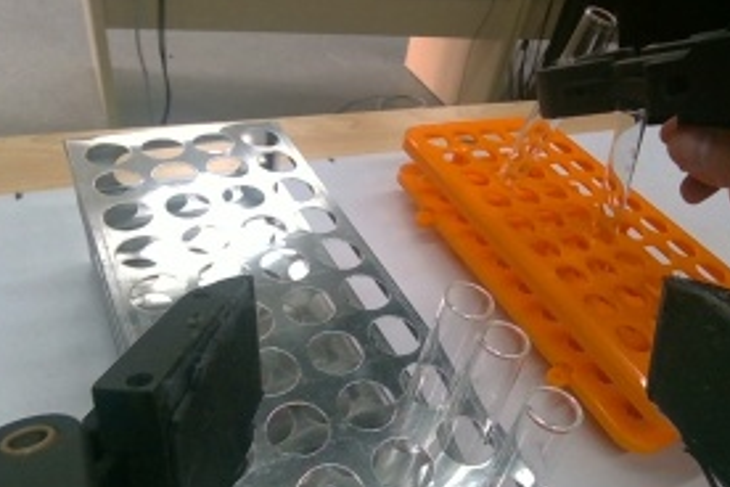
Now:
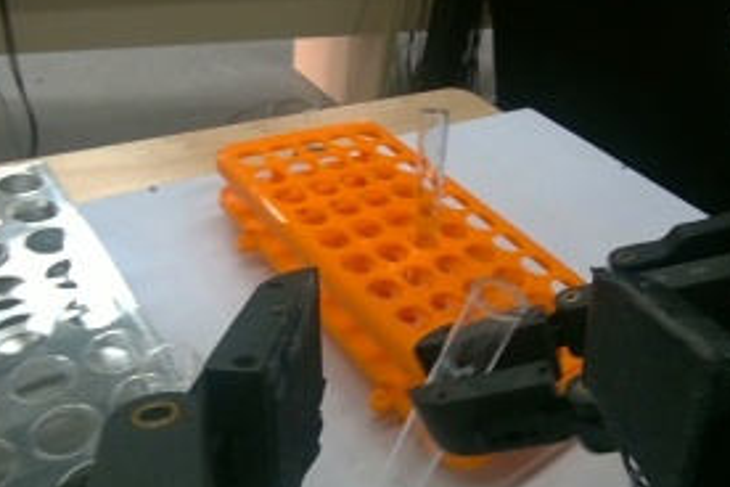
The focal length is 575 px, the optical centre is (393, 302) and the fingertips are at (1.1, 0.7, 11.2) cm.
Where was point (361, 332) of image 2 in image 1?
[541, 312]
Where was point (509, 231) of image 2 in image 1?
[682, 237]
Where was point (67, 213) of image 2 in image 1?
[303, 168]
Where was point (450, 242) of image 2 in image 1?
[628, 239]
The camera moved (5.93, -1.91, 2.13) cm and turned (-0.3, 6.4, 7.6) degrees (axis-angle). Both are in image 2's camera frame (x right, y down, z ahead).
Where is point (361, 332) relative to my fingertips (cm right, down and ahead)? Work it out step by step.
In image 1: (541, 312)
Lens distortion: small
Corrected for the turn = (541, 312) rotated by (0.3, -6.4, -7.6) degrees = (474, 294)
Parallax in x = 474 - 361 = 113 px
Pixels from centre = 474 - 393 = 81 px
Depth = (focal length * move right - pixels from centre * move ahead) / parallax = (575 * 5.93 - 81 * 2.13) / 113 = (3409.75 - 172.53) / 113 = 3237.22 / 113 = 28.6 cm
Right of the camera = (x - centre x) * depth / focal length = (361 - 393) * 28.6 / 575 = -1.6 cm
Down from the camera = (y - centre y) * depth / focal length = (332 - 302) * 28.6 / 575 = 1.5 cm
Offset = (right, down, depth) - fingertips = (-1.6, 1.5, 28.6) - (1.1, 0.7, 11.2) = (-2.7, 0.8, 17.4) cm
Between the fingers? no
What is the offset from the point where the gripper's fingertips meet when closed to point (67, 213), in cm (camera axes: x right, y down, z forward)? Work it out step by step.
In image 1: (303, 168)
Lens distortion: small
Corrected for the turn = (303, 168) rotated by (0.3, -6.4, -7.6) degrees = (218, 179)
Parallax in x = 218 - 67 = 151 px
Pixels from centre = 218 - 393 = -175 px
Depth = (focal length * move right - pixels from centre * move ahead) / parallax = (575 * 5.93 - (-175) * 2.13) / 151 = (3409.75 - (-372.75)) / 151 = 3782.5 / 151 = 25.0 cm
Right of the camera = (x - centre x) * depth / focal length = (67 - 393) * 25.0 / 575 = -14.2 cm
Down from the camera = (y - centre y) * depth / focal length = (213 - 302) * 25.0 / 575 = -3.9 cm
Offset = (right, down, depth) - fingertips = (-14.2, -3.9, 25.0) - (1.1, 0.7, 11.2) = (-15.3, -4.6, 13.8) cm
Between the fingers? no
